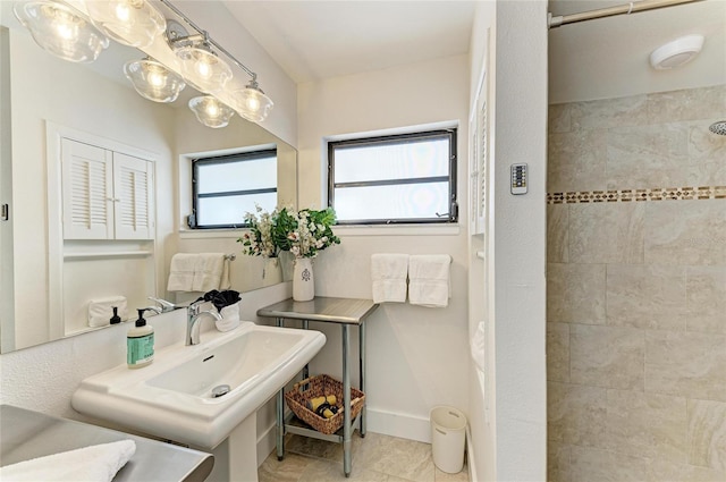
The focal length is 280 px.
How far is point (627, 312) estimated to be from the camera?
1.33 m

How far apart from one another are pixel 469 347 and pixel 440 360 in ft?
0.67

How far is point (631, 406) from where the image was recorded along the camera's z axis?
1318mm

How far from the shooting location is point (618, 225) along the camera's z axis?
4.42 ft

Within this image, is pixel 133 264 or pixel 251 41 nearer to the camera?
pixel 133 264

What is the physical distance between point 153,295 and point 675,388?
2.27 metres

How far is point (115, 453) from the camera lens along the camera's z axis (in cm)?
49

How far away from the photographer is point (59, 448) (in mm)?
546

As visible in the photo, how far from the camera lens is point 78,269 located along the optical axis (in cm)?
83

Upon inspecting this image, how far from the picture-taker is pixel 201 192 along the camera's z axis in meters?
1.29

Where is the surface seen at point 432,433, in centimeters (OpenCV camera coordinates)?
(40, 111, 159)

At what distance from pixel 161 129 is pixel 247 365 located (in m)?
1.04

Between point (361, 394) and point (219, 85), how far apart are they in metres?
1.80

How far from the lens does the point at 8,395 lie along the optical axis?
0.68m

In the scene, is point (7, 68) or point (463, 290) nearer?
point (7, 68)

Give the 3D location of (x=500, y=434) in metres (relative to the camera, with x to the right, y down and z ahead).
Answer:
(0.38, 0.54, 0.77)

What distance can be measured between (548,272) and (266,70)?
78.1 inches

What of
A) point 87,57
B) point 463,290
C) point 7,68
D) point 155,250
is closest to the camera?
point 7,68

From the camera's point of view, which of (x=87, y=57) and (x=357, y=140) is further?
(x=357, y=140)

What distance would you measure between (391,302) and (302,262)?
2.08 feet

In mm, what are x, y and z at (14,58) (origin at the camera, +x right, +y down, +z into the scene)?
(-885, -464, 703)

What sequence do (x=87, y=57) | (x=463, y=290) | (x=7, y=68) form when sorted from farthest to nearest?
(x=463, y=290)
(x=87, y=57)
(x=7, y=68)

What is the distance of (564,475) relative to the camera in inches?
54.1
